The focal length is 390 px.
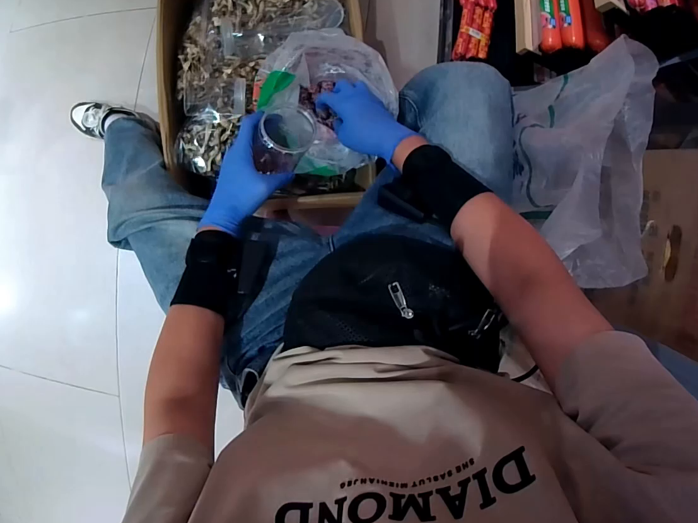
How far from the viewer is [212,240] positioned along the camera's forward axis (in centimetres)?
45.9

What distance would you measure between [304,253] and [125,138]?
53.0cm

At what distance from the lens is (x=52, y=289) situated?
0.949m

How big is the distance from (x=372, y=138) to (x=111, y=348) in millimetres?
985

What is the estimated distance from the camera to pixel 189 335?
15.41 inches

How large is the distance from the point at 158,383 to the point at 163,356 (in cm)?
3.2

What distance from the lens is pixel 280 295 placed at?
47.9 centimetres

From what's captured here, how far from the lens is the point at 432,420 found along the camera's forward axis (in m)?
0.289

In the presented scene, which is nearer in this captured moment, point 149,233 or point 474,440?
point 474,440

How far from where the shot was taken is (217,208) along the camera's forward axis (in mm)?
493

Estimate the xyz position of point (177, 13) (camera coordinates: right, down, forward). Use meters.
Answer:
(-0.335, -0.534, 0.634)

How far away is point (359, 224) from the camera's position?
512 mm

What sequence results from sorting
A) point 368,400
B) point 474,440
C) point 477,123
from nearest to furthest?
point 474,440 → point 368,400 → point 477,123

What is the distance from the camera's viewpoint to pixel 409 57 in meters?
1.004

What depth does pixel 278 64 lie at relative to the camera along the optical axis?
20.72 inches

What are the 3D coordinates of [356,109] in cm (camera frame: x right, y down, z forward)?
(1.4, -21.0, 50.8)

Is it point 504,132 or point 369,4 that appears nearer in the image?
point 504,132

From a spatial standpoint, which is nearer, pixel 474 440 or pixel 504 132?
pixel 474 440

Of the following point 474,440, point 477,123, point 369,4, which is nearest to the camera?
point 474,440

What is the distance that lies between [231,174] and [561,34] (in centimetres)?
69.9

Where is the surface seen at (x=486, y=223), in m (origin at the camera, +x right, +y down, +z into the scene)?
(0.147, -0.042, 0.397)

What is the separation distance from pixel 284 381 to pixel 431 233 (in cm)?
25.2

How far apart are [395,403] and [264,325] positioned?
0.693 ft
